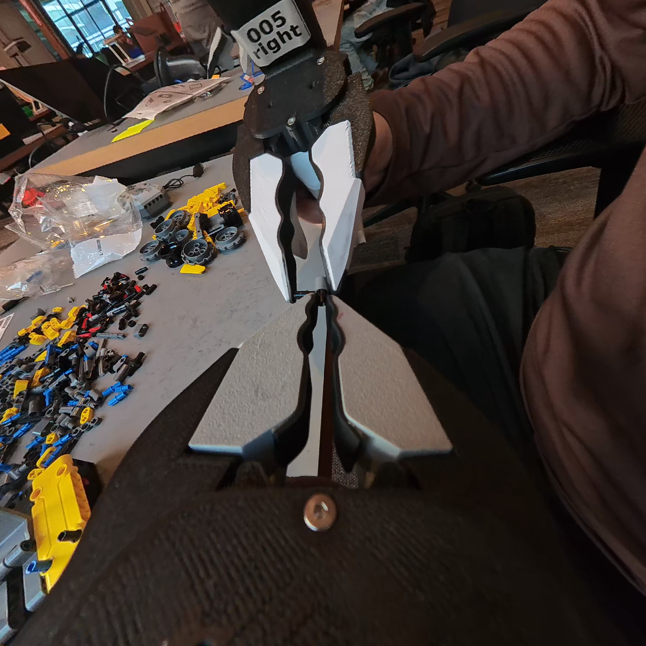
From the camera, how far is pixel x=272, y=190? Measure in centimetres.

16.8cm.

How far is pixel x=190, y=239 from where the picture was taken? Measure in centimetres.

37.0cm.

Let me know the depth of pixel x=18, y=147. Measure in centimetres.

155.9cm.

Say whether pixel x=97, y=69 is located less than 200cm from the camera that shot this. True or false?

True.

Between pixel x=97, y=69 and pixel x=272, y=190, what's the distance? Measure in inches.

46.8in.

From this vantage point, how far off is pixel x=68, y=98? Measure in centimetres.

72.3cm.

